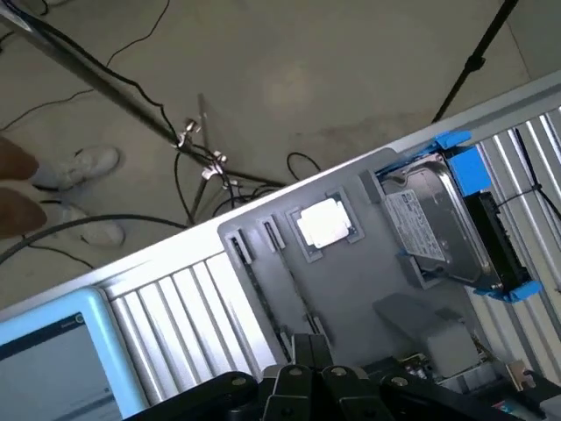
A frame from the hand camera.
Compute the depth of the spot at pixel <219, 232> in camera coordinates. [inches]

14.3 inches

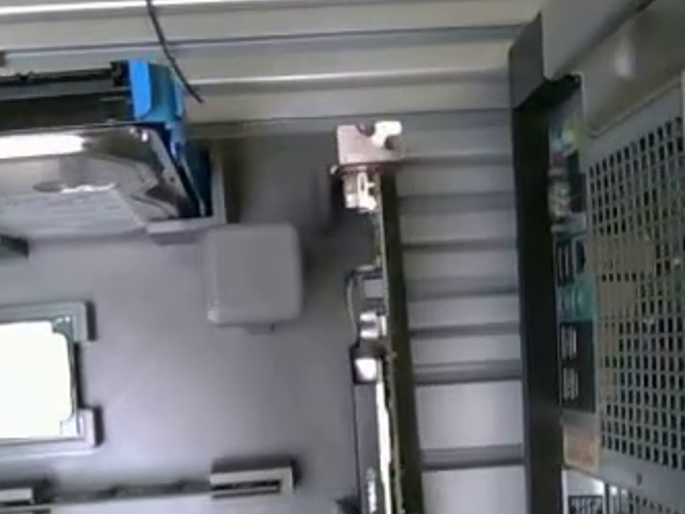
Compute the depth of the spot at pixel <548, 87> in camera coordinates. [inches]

13.7 inches

